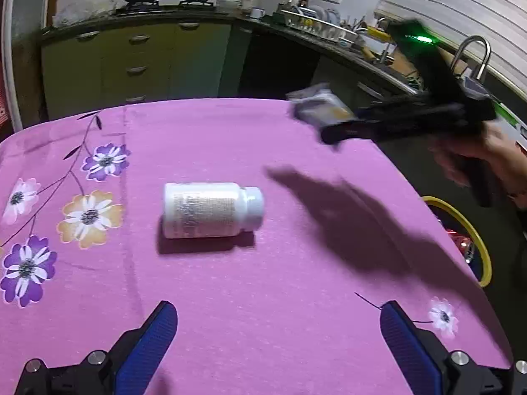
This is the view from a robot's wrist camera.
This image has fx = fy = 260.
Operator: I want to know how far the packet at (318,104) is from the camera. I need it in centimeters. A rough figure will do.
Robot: Roughly 24 centimeters
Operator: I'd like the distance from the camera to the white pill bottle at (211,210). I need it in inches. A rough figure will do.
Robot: Roughly 8 inches
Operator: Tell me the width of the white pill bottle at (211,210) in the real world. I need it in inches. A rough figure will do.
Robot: Roughly 2 inches
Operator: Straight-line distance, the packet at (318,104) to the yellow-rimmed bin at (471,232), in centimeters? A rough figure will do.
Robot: Roughly 50 centimeters
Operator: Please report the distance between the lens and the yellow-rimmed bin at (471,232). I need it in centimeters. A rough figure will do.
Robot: Roughly 49 centimeters
